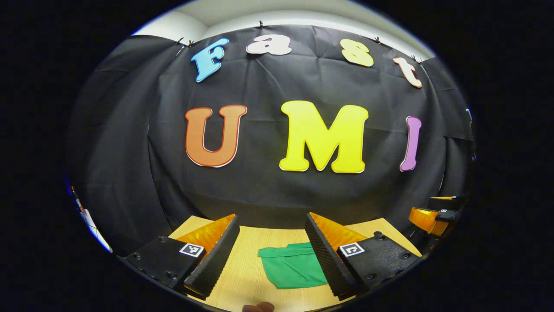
the black cloth wall seen at (268, 190) range from camera:
0.513 m
depth to point (182, 212):
0.551 m
point (343, 99) z distance from camera:
0.469 m
point (343, 99) distance from the black cloth wall seen at (268, 190):
0.514 m
point (362, 180) z distance from camera:
0.486 m
point (246, 205) depth (from camera):
0.529 m
point (254, 81) distance to camera:
0.460 m
